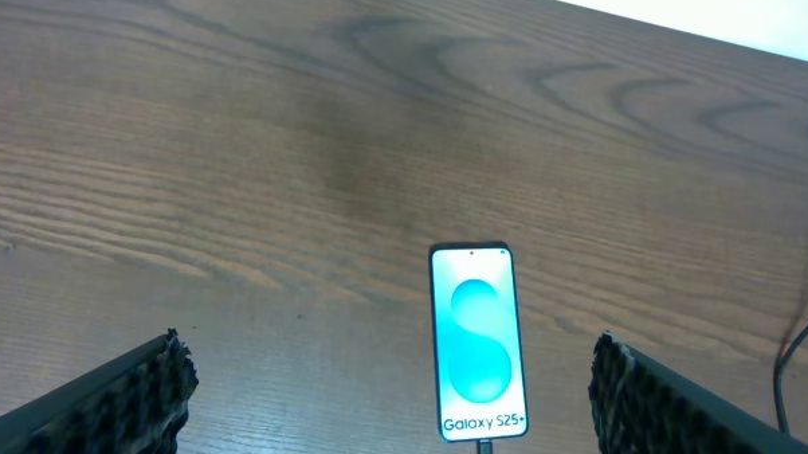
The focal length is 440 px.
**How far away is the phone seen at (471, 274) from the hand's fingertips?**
293 mm.

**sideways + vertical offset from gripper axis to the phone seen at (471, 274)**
Right by 65 mm, down by 143 mm.

